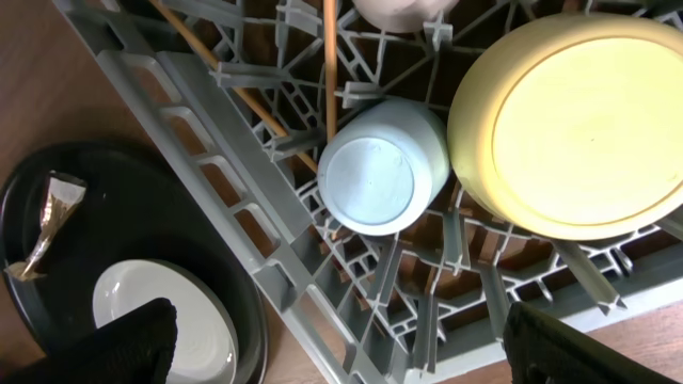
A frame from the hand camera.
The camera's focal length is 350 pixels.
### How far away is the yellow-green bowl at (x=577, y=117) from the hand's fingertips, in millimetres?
137 mm from the fingertips.

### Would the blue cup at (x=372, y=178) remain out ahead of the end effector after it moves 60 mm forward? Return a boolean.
True

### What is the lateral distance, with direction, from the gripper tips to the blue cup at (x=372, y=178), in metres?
For the blue cup at (x=372, y=178): 0.016 m to the right.

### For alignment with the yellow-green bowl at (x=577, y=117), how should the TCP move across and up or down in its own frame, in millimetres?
The alignment correction needed for the yellow-green bowl at (x=577, y=117) in the end effector's frame is 105 mm to the right and 38 mm up.

